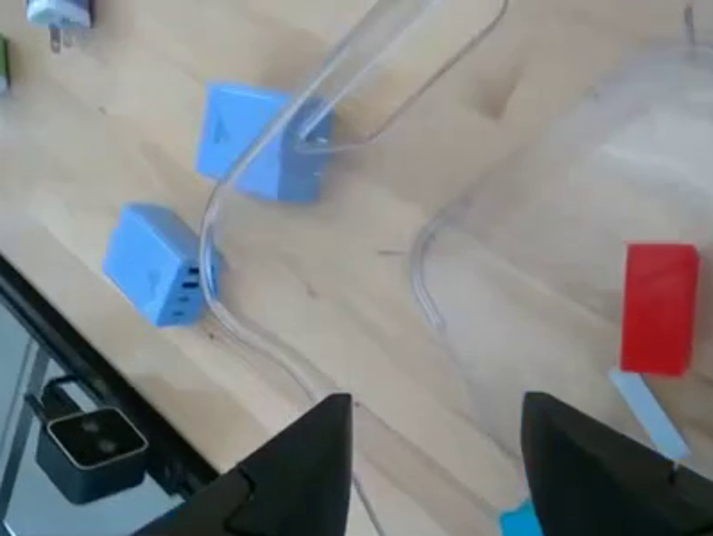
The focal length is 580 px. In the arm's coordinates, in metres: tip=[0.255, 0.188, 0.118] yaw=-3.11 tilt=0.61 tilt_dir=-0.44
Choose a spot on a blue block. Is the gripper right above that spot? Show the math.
Blue block: at (151, 268)
Where the gripper would land: (602, 340)
Offset right in the image ≈ -0.224 m
Offset up in the image ≈ 0.027 m
Image right, in the arm's axes = (cos(yaw), sin(yaw)) = (cos(-3.11), sin(-3.11)) = (-1.000, -0.032)
Image up, in the arm's axes = (-sin(yaw), cos(yaw)) = (0.032, -1.000)
Move = offset right · image right + offset up · image up = -0.224 · (-1.000, -0.032) + 0.027 · (0.032, -1.000) = (0.225, -0.020) m
Target = tip + move = (0.255, 0.188) + (0.225, -0.020) = (0.480, 0.168) m
Distance to move = √(0.225² + (-0.020)²) = 0.226 m
Lined up (within 0.02 m)? 0.226 ≥ 0.02, so no
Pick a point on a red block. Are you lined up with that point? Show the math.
Red block: at (661, 280)
Where the gripper would land: (602, 340)
Offset right in the image ≈ 0.026 m
Offset up in the image ≈ 0.024 m
Image right, in the arm's axes = (cos(yaw), sin(yaw)) = (cos(-3.11), sin(-3.11)) = (-1.000, -0.032)
Image up, in the arm's axes = (-sin(yaw), cos(yaw)) = (0.032, -1.000)
Move = offset right · image right + offset up · image up = 0.026 · (-1.000, -0.032) + 0.024 · (0.032, -1.000) = (-0.025, -0.025) m
Target = tip + move = (0.255, 0.188) + (-0.025, -0.025) = (0.230, 0.163) m
Distance to move = √((-0.025)² + (-0.025)²) = 0.035 m
Lined up (within 0.02 m)? 0.035 ≥ 0.02, so no
